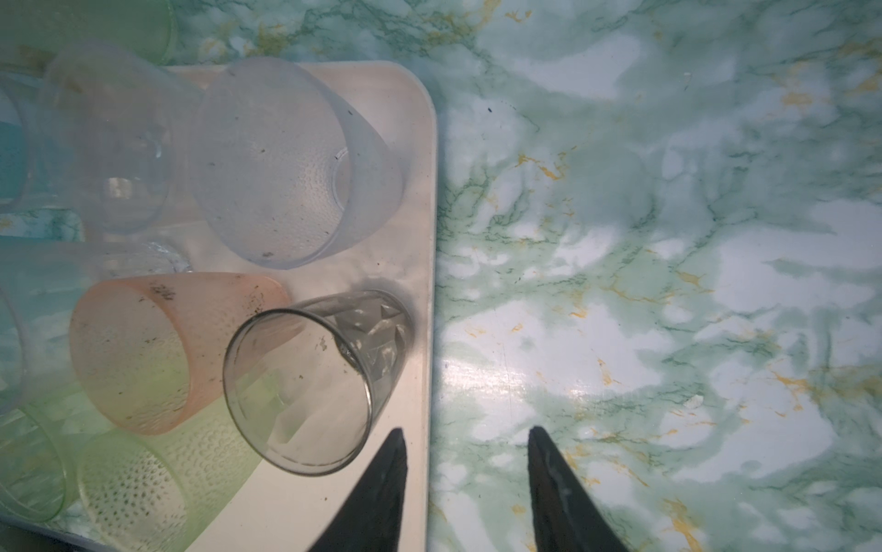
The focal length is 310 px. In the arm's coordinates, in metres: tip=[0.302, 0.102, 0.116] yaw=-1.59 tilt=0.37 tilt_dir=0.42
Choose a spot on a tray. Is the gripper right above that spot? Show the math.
Tray: at (280, 512)
Going straight down, the gripper lands at: (488, 328)
Offset right in the image ≈ -0.169 m
Offset up in the image ≈ -0.155 m
Image right, in the arm's axes = (cos(yaw), sin(yaw)) = (cos(-1.59), sin(-1.59)) = (-0.019, -1.000)
Image up, in the arm's axes = (-sin(yaw), cos(yaw)) = (1.000, -0.019)
Move = offset right × image right + offset up × image up = -0.169 × (-0.019, -1.000) + (-0.155) × (1.000, -0.019) = (-0.152, 0.172) m
Goal = tip + move = (0.302, 0.102) + (-0.152, 0.172) = (0.150, 0.274) m
Distance to move = √((-0.152)² + 0.172²) = 0.230 m
Lined up (within 0.02 m)? 0.230 ≥ 0.02, so no
